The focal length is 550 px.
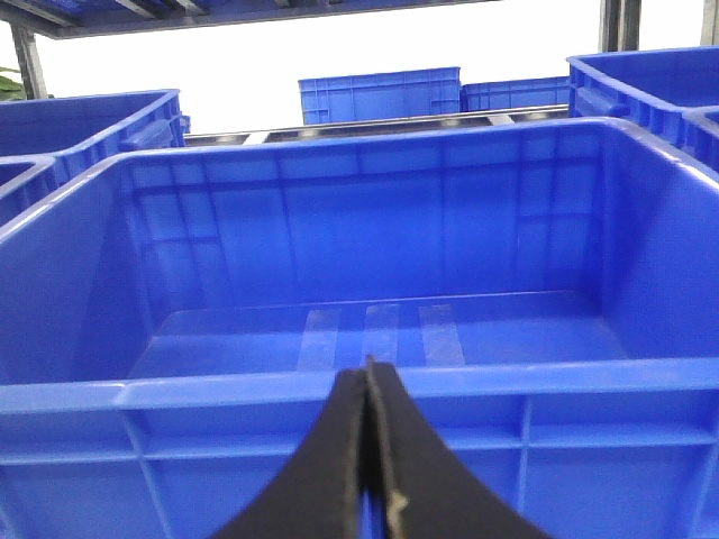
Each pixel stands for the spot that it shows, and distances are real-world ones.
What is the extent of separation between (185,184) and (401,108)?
3.677ft

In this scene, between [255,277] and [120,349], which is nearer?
[120,349]

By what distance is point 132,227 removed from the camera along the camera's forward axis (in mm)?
485

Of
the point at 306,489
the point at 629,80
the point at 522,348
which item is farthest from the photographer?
the point at 629,80

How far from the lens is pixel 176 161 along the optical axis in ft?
1.565

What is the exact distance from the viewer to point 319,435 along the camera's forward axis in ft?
0.282

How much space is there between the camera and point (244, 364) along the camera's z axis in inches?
18.41

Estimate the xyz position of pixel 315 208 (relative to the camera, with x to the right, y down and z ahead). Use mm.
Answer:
(-36, -43, 491)

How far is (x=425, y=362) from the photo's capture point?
456 mm

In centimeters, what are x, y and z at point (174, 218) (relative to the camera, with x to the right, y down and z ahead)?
(-16.4, -3.5, 50.1)

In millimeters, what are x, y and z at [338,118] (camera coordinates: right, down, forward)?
(-48, -381, 1527)

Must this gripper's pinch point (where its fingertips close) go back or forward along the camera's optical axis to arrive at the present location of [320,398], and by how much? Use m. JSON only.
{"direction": "forward", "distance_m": 0.072}

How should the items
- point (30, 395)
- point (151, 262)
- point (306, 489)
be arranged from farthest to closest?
1. point (151, 262)
2. point (30, 395)
3. point (306, 489)

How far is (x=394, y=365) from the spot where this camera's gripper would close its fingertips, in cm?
34.5

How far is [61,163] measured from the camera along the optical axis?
0.493 meters

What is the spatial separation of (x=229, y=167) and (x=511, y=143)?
0.240m

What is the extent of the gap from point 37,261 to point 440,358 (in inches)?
11.96

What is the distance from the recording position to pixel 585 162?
18.41 inches

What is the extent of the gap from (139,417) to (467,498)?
0.159 m

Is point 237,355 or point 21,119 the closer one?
point 237,355

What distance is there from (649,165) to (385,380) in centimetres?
35.8

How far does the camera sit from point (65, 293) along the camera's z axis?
0.384 m

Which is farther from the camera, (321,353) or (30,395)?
(321,353)

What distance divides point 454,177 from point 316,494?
42.7cm

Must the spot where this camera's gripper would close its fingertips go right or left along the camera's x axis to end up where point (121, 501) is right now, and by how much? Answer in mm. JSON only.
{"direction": "left", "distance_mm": 94}

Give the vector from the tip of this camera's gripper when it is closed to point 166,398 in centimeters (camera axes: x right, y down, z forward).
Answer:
(-6.8, 1.7, 7.5)

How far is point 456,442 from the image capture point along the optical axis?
196 mm
